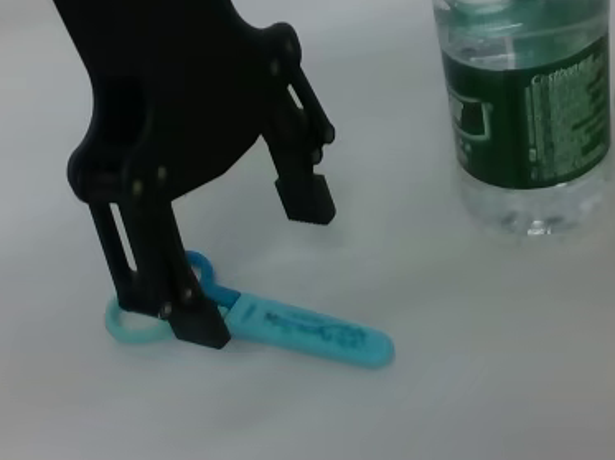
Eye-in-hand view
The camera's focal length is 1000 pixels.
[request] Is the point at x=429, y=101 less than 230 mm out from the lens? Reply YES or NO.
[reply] NO.
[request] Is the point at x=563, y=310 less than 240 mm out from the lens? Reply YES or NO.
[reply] NO.
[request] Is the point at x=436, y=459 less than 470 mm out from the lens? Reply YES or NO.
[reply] YES.
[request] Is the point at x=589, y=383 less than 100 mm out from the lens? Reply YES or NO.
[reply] NO.
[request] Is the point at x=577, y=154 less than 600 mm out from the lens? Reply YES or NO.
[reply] YES.
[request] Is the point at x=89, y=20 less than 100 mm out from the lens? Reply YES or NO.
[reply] NO.
